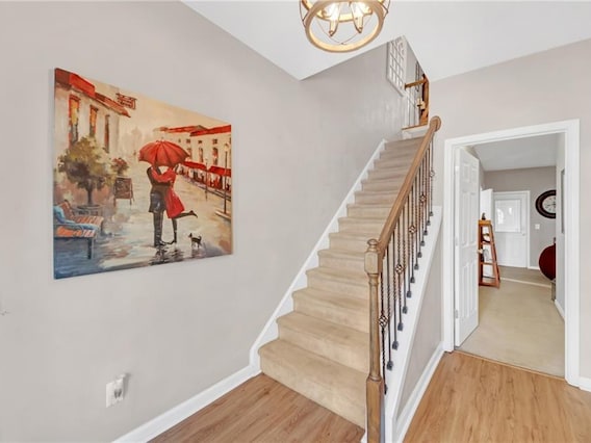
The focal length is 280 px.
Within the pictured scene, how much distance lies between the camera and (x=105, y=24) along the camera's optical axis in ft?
4.72

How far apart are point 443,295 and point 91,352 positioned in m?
2.78

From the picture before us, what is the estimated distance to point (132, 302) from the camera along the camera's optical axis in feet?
5.12

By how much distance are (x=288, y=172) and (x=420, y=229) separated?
4.13 ft

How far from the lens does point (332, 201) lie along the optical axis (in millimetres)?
3180

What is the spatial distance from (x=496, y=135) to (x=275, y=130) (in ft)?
6.36

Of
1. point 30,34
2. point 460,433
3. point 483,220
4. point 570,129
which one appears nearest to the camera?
point 30,34

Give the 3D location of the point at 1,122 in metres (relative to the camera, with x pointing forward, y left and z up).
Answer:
(1.15, 1.18, 0.40)

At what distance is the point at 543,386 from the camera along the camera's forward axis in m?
2.15

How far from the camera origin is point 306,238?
9.16ft

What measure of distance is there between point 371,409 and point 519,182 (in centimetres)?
760

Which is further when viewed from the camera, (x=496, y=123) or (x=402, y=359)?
(x=496, y=123)

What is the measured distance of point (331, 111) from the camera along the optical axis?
10.4 feet

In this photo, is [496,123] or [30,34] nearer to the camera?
[30,34]

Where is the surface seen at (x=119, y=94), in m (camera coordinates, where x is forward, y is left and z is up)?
(1.47, 0.90, 0.65)

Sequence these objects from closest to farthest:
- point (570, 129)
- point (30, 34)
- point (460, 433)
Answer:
point (30, 34)
point (460, 433)
point (570, 129)

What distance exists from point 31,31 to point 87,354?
1.48 m

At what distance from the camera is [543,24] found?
2004 millimetres

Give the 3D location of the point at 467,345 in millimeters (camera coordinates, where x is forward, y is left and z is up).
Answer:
(2834, -1724, -1244)

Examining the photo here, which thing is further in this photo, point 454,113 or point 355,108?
point 355,108

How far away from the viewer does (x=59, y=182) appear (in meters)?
1.28

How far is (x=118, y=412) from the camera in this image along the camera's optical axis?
1521 millimetres

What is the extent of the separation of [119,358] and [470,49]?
128 inches
